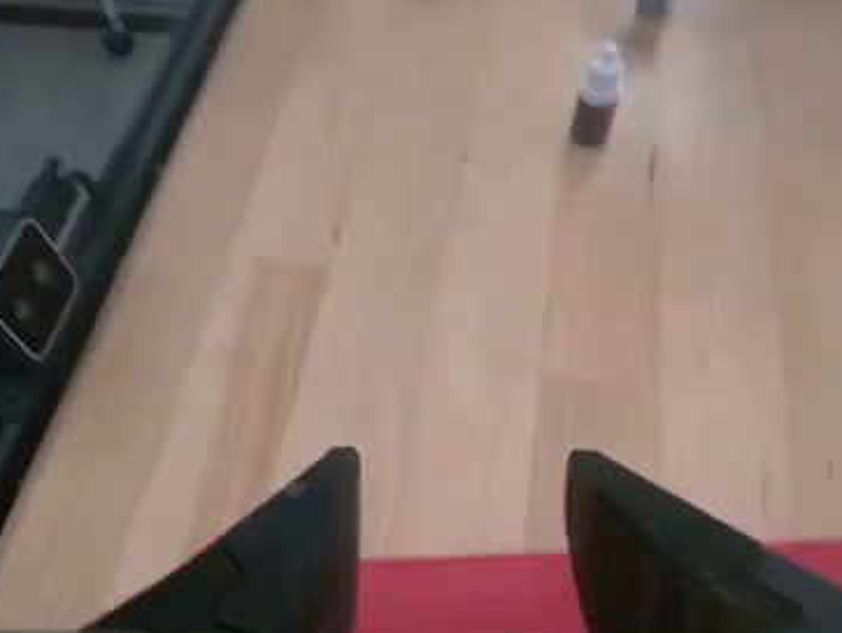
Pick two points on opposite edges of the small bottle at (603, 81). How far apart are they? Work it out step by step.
Actual span ≈ 4.5 cm
Endpoints: (584, 144), (615, 44)
Span in the image = √((615 − 584)² + (144 − 44)²) = 105 px
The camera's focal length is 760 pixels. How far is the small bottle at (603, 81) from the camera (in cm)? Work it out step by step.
Depth = focal length × actual span / span in the image = 760 × 4.5 / 105 = 32.6 cm
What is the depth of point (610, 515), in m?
0.086
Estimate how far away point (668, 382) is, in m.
0.294
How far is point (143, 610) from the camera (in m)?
0.064
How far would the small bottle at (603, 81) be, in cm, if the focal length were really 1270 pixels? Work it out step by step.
Depth = focal length × actual span / span in the image = 1270 × 4.5 / 105 = 54.4 cm
